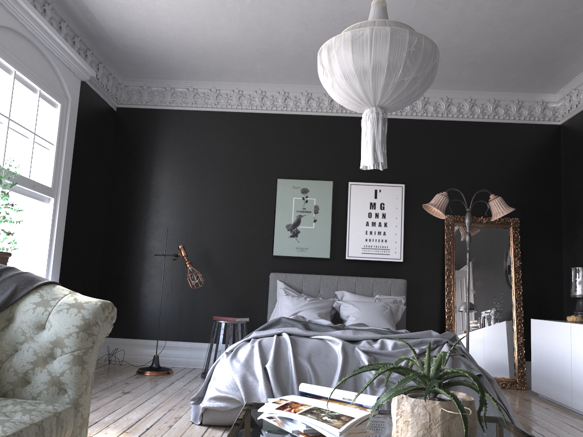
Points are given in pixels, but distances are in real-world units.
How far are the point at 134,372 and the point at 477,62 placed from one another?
556cm

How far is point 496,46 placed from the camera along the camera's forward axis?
568 centimetres

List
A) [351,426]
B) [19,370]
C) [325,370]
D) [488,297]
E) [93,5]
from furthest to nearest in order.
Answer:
[488,297] > [93,5] > [325,370] > [19,370] > [351,426]

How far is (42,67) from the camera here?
501 centimetres

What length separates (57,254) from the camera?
212 inches

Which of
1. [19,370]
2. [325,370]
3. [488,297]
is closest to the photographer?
[19,370]

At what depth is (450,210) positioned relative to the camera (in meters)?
6.15

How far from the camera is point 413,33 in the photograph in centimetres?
294

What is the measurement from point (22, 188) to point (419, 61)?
384cm

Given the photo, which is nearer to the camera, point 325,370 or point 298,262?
point 325,370

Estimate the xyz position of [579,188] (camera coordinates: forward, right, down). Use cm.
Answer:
(636, 363, -50)

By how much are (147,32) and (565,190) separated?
18.5 feet

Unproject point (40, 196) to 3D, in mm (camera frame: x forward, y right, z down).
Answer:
(5148, -2558, -327)

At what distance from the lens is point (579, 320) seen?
555cm

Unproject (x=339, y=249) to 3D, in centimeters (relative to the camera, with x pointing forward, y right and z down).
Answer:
(680, 64, 28)

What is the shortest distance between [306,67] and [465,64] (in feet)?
6.38

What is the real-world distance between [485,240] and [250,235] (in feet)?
10.3

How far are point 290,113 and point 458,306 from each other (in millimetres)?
3444

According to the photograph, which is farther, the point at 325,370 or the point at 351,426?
the point at 325,370

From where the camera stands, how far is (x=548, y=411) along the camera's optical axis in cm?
504

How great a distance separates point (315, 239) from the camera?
677cm

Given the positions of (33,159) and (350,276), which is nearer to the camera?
(33,159)

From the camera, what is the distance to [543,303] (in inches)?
261
